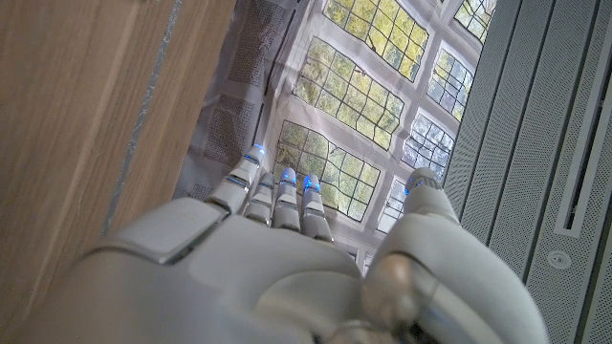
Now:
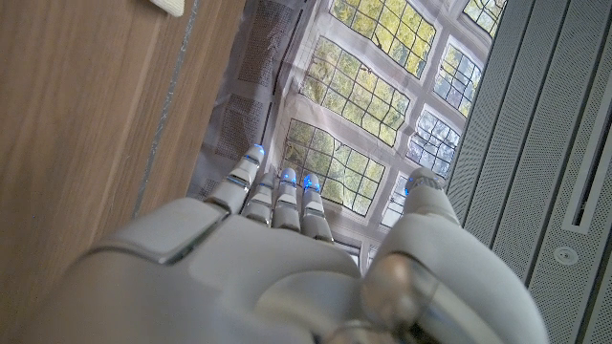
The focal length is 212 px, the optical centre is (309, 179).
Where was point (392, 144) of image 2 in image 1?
[387, 148]
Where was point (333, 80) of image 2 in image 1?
[327, 81]
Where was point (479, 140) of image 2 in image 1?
[471, 146]
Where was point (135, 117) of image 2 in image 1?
[107, 109]
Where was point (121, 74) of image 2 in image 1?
[89, 57]
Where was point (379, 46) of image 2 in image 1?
[373, 48]
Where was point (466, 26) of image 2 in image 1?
[457, 31]
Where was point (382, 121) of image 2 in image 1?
[376, 124]
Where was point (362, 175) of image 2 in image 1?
[357, 179]
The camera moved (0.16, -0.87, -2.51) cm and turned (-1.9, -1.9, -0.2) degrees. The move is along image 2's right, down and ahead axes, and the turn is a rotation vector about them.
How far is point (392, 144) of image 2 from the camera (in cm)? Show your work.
Same point in image 1: (387, 148)
Lens distortion: small
Corrected for the turn = (387, 148) rotated by (1.9, 1.9, 0.2) degrees = (396, 141)
Disparity in x = 396 - 392 = 4 px, too small to triangulate
Depth ≈ 68.9 cm
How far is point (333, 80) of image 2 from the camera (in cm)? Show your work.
Same point in image 1: (327, 81)
Lens distortion: small, but non-square pixels can throw off triangulation
Depth ≈ 58.8 cm
